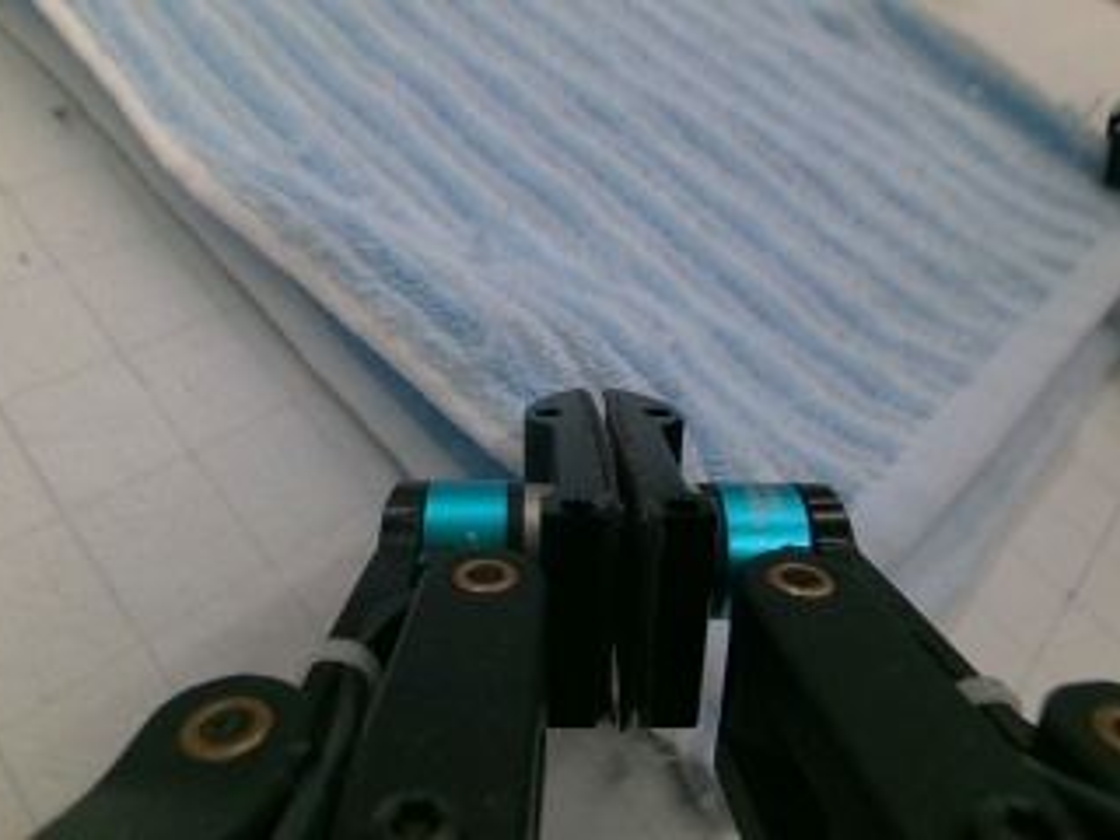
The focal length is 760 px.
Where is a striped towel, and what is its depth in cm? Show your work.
Pixel: (740, 208)
Edges: (99, 79), (1086, 330)
Size in pixels = √((1086 − 99)² + (330 − 79)²) = 1018 px
True size ≈ 24.8 cm
Depth = focal length × true size ÷ size in pixels = 760 × 24.8 ÷ 1018 = 18.5 cm
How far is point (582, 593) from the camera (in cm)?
7.9
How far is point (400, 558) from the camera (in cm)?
8.1
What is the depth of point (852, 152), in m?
0.226
